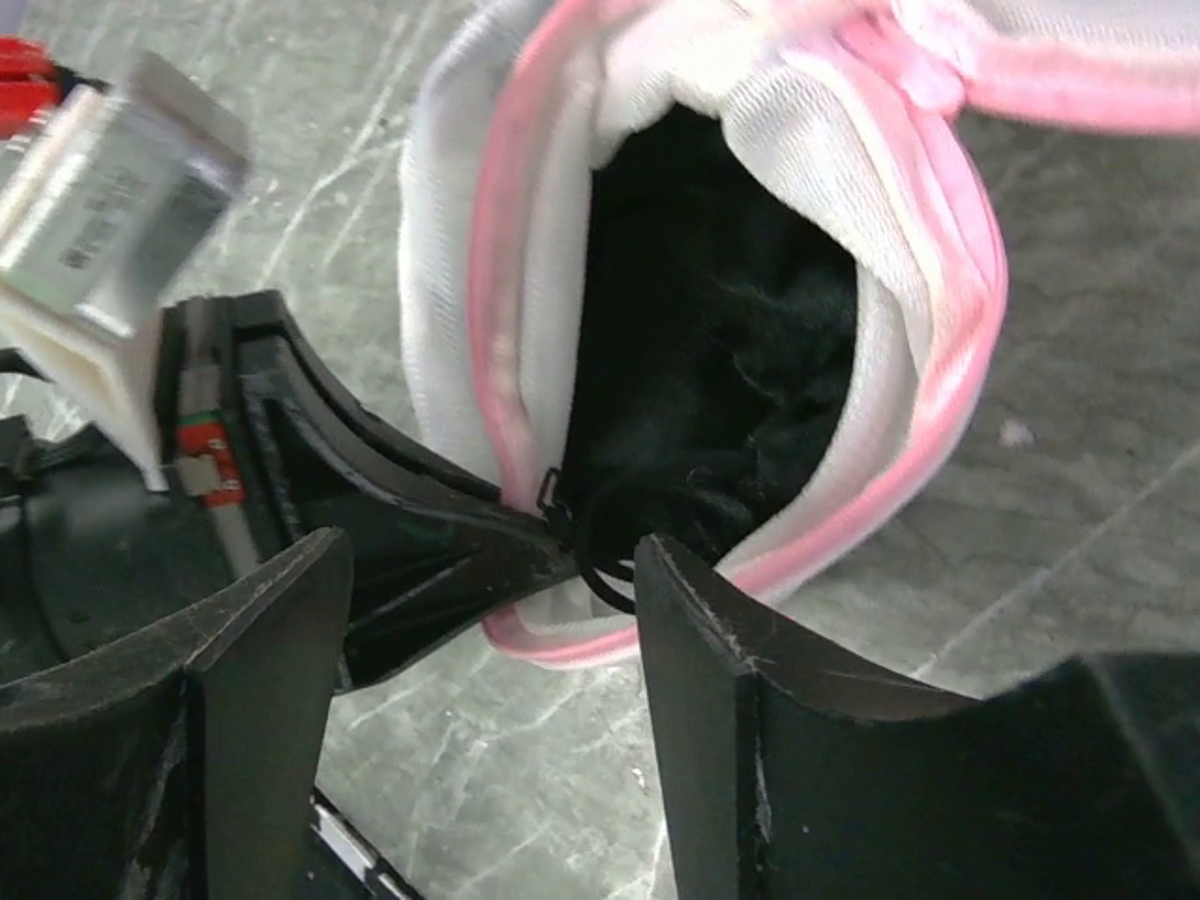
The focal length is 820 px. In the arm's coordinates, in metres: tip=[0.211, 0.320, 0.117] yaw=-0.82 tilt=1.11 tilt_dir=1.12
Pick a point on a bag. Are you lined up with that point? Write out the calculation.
Bag: pixel (827, 83)
Where the gripper would land, going straight down: (726, 546)
Error right in the picture ≈ 0.058 m
Error up in the picture ≈ 0.080 m
Picture right, in the arm's axes = (cos(yaw), sin(yaw)) = (cos(-0.82), sin(-0.82)) = (0.682, -0.731)
Picture up, in the arm's axes = (-sin(yaw), cos(yaw)) = (0.731, 0.682)
Move = error right × picture right + error up × picture up = 0.058 × (0.682, -0.731) + 0.080 × (0.731, 0.682) = (0.098, 0.012) m
Goal = tip + move = (0.211, 0.320) + (0.098, 0.012) = (0.309, 0.332) m
Distance to move = √(0.098² + 0.012²) = 0.099 m
Lined up (within 0.02 m)? 0.099 ≥ 0.02, so no
